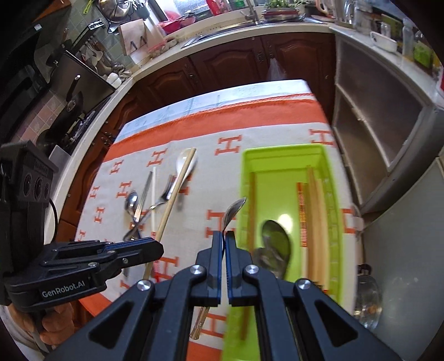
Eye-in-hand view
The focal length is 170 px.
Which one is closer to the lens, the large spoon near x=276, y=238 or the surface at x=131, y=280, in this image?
The large spoon near x=276, y=238
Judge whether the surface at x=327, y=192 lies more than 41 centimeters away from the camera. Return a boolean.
False
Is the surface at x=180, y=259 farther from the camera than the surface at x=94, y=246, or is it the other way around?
The surface at x=180, y=259
